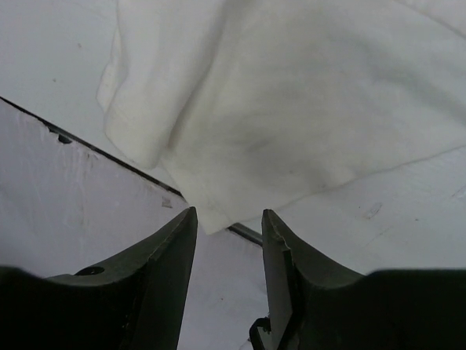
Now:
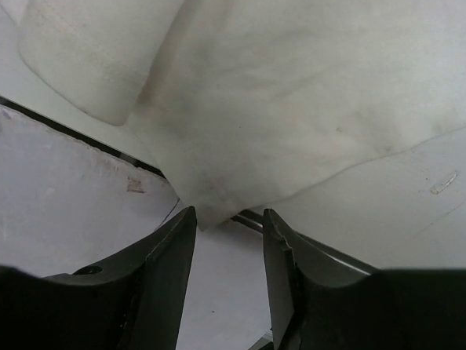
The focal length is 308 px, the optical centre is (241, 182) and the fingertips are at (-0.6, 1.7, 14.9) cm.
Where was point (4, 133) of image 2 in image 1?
[94, 168]
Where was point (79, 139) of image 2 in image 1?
[134, 172]
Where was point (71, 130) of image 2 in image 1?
[130, 166]
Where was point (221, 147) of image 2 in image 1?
[216, 181]
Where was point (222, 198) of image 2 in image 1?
[219, 214]
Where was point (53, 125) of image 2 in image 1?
[121, 163]
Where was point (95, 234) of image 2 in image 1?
[142, 234]
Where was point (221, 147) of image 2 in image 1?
[216, 180]
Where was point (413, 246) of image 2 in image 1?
[361, 257]
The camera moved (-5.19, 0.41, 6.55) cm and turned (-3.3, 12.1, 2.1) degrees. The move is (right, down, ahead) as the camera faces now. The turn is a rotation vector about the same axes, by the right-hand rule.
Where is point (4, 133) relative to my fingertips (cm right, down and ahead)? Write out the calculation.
In image 1: (94, 168)
Lens distortion: small
Corrected for the turn = (94, 168) rotated by (3.3, -12.1, -2.1) degrees = (2, 154)
Parallax in y = 154 - 133 = 21 px
Pixels from centre = 154 - 182 = -28 px
Depth = (focal length × move down - pixels from centre × move ahead) / parallax = (308 × 0.41 - (-28) × 6.55) / 21 = (126.28 - (-183.4)) / 21 = 309.68 / 21 = 14.7 cm
Right of the camera ≈ -11.5 cm
Down from the camera ≈ -2.4 cm
From the fingertips = (right, down, depth) - fingertips = (-11.5, -2.4, 14.7) - (-0.6, 1.7, 14.9) = (-10.9, -4.1, -0.2) cm
If I closed now, would that point be between the fingertips? no
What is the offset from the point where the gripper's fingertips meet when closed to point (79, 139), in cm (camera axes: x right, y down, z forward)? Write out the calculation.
In image 1: (134, 172)
Lens distortion: small
Corrected for the turn = (134, 172) rotated by (3.3, -12.1, -2.1) degrees = (53, 158)
Parallax in x = 53 - 79 = -26 px
Pixels from centre = 53 - 241 = -188 px
Depth = (focal length × move right - pixels from centre × move ahead) / parallax = (308 × (-5.19) - (-188) × 6.55) / (-26) = (-1598.52 - (-1231.4)) / (-26) = -367.12 / (-26) = 14.1 cm
Right of the camera = (x - centre x) × depth / focal length = (79 - 241) × 14.1 / 308 = -7.4 cm
Down from the camera = (y - centre y) × depth / focal length = (139 - 182) × 14.1 / 308 = -2.0 cm
From the fingertips = (right, down, depth) - fingertips = (-7.4, -2.0, 14.1) - (-0.6, 1.7, 14.9) = (-6.8, -3.7, -0.8) cm
If I closed now, would that point be between the fingertips? no
